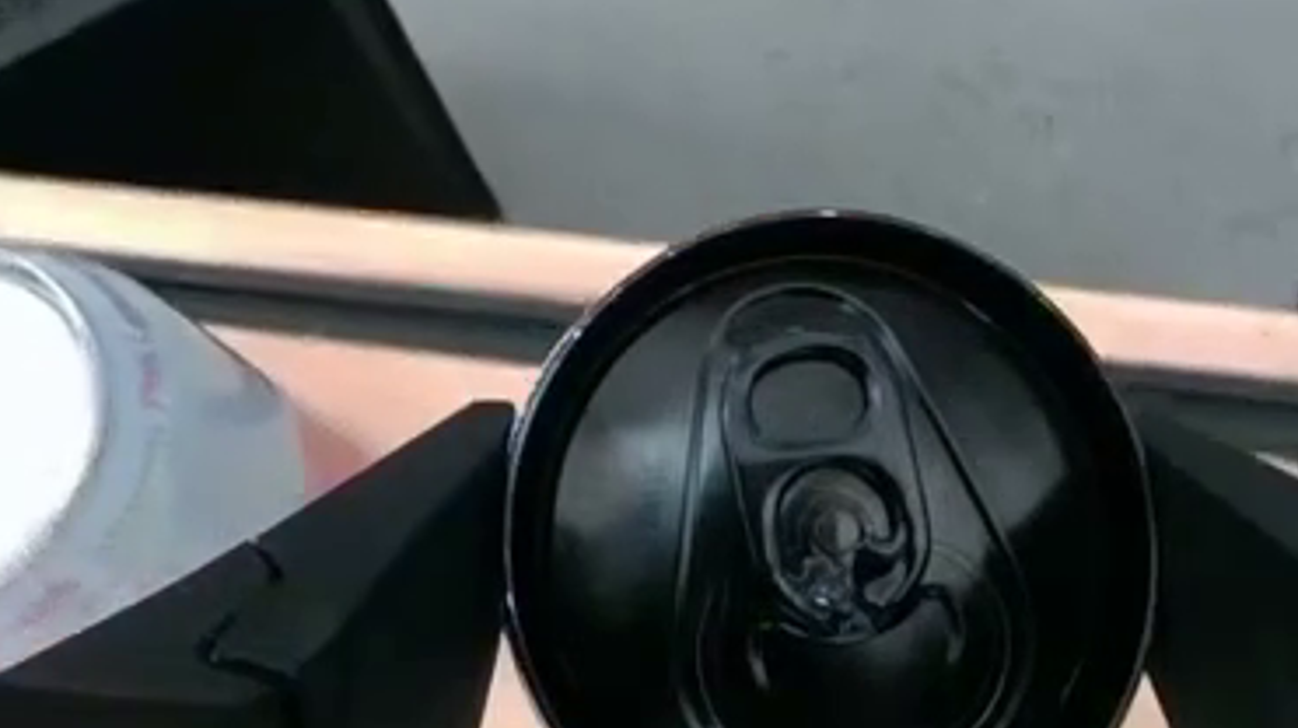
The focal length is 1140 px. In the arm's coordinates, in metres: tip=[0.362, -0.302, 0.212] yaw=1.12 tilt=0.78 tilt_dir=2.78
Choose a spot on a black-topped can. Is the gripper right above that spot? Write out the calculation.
Black-topped can: pixel (834, 512)
Where the gripper would land: (821, 455)
Error right in the picture ≈ 0.001 m
Error up in the picture ≈ -0.007 m
Picture right, in the arm's axes = (cos(yaw), sin(yaw)) = (cos(1.12), sin(1.12)) = (0.436, 0.900)
Picture up, in the arm's axes = (-sin(yaw), cos(yaw)) = (-0.900, 0.436)
Move = error right × picture right + error up × picture up = 0.001 × (0.436, 0.900) + (-0.007) × (-0.900, 0.436) = (0.007, -0.002) m
Goal = tip + move = (0.362, -0.302) + (0.007, -0.002) = (0.369, -0.304) m
Length of the move = √(0.007² + (-0.002)²) = 0.007 m
Lined up (within 0.02 m)? 0.007 < 0.02, so yes
